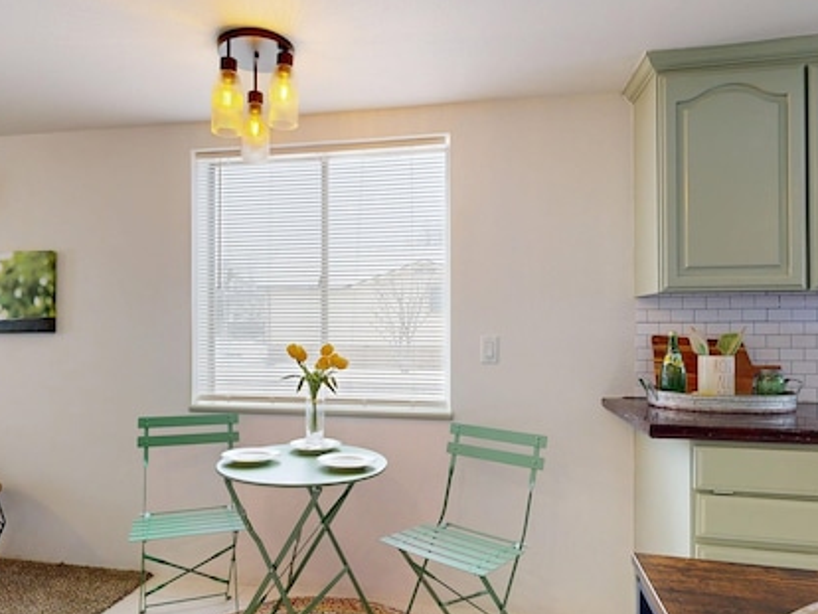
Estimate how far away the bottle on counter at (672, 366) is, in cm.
204.7
